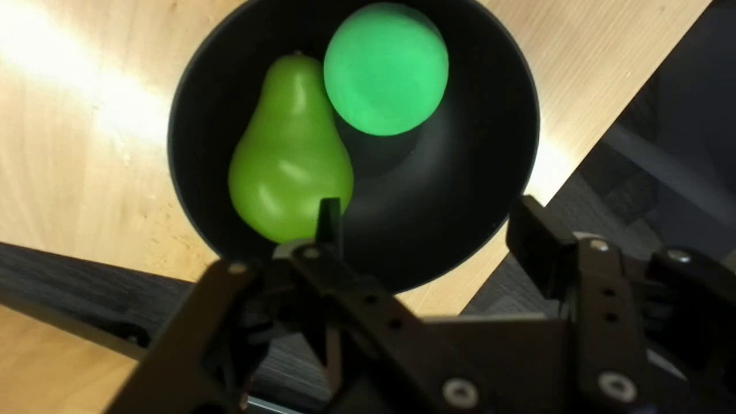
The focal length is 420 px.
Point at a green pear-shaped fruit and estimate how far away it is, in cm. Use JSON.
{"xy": [290, 164], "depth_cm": 19.8}
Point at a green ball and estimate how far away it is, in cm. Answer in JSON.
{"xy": [387, 64], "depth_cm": 18.0}
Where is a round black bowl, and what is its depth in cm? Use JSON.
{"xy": [440, 174], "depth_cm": 26.0}
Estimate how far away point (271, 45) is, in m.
0.197
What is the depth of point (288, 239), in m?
0.215
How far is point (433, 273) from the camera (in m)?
0.244
